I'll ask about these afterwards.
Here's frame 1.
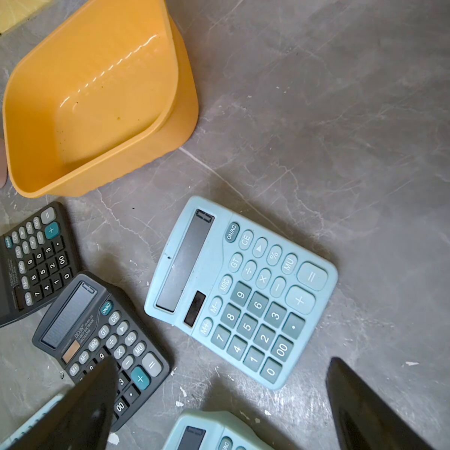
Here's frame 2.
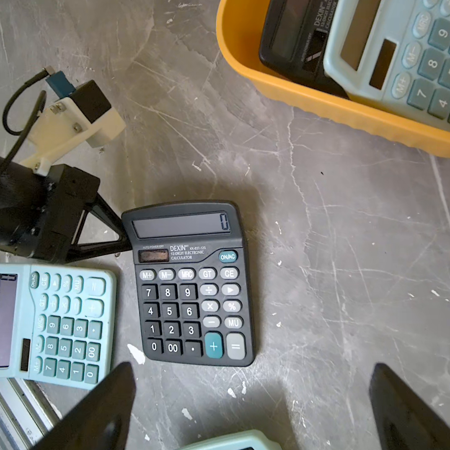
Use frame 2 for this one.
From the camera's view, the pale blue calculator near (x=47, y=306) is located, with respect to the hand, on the left.
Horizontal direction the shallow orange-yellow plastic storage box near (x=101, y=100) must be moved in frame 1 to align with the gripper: right.
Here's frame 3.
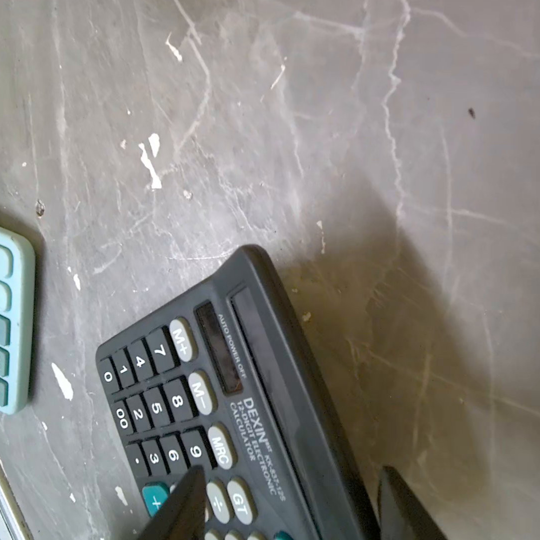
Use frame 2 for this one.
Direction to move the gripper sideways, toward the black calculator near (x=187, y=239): left.
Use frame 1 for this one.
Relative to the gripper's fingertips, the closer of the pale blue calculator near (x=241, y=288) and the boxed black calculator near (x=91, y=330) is the pale blue calculator.
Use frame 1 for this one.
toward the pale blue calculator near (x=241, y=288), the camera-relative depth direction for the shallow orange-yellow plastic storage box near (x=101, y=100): closer
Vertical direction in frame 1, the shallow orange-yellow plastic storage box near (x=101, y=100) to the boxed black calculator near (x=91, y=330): down.
